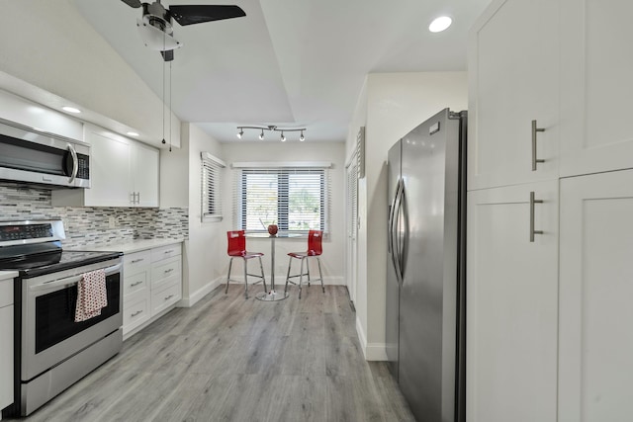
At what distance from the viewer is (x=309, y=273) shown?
4906mm

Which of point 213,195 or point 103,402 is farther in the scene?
point 213,195

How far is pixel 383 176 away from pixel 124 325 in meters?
2.80

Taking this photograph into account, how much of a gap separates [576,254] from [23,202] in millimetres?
3535

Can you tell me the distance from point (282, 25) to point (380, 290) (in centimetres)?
215

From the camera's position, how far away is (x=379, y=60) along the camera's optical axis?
2.27 metres

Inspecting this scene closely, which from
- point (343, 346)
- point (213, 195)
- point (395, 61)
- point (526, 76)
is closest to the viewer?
point (526, 76)

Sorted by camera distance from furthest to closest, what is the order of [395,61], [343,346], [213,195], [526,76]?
[213,195] > [343,346] > [395,61] > [526,76]

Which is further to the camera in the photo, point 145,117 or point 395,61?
point 145,117

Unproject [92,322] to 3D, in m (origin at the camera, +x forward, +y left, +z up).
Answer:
(2.24, 1.74, -0.87)

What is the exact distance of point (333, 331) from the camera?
10.1 feet

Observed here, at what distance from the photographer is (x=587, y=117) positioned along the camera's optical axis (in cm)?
72

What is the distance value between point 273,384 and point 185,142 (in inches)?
123

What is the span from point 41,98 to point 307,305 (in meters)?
3.36

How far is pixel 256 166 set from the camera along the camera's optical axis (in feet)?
16.5

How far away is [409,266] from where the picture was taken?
1778 millimetres

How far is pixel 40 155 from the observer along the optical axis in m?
2.19

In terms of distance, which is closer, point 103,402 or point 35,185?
point 103,402

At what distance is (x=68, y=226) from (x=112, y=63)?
1.66 m

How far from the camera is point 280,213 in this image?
5.11 metres

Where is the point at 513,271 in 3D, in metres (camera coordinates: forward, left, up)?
(0.98, -0.68, -0.21)

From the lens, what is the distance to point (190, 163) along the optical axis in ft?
12.6

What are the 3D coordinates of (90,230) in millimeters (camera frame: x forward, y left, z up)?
(3146, 2477, -217)
